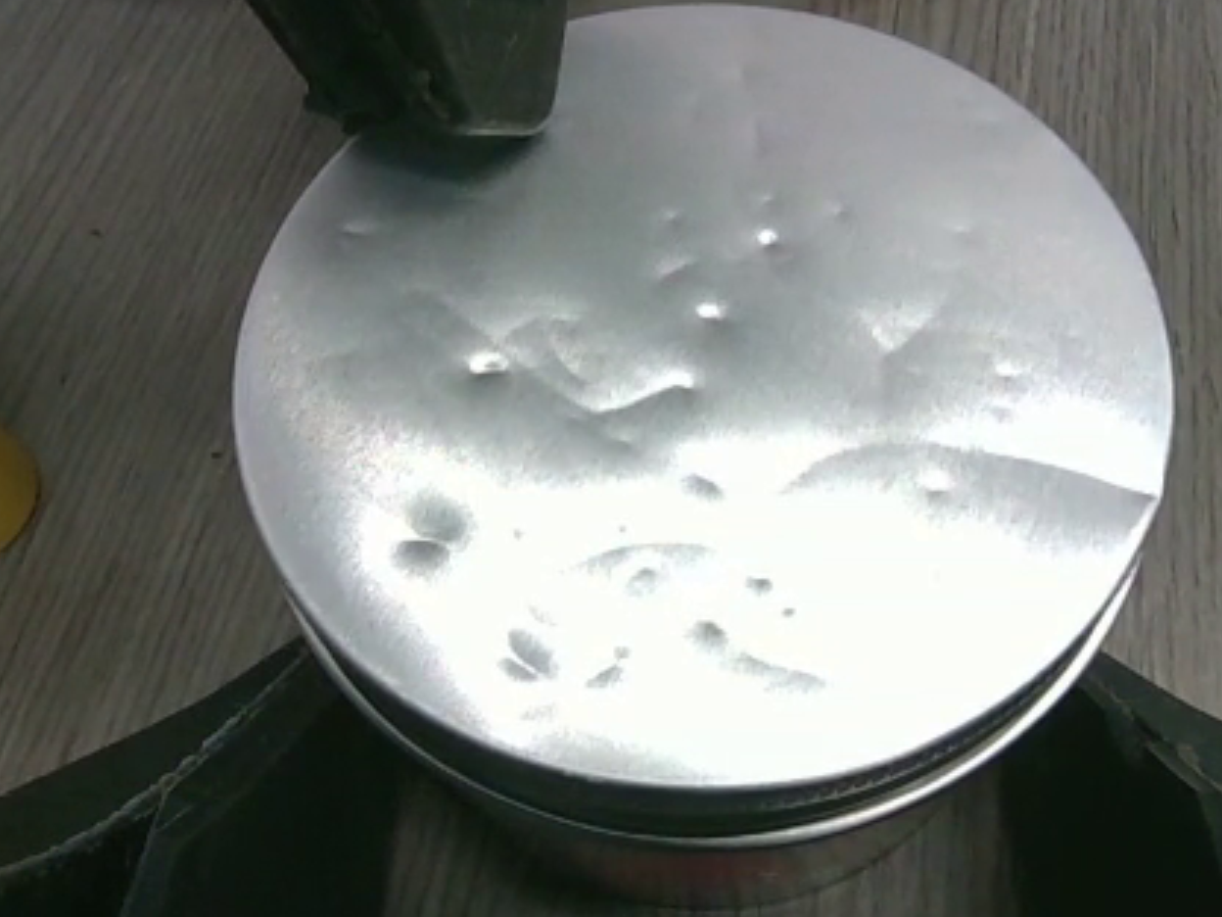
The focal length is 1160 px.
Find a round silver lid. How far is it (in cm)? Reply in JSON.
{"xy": [706, 442], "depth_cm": 9.4}
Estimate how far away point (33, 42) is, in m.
0.21
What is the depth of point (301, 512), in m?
0.09
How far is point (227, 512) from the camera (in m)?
0.17
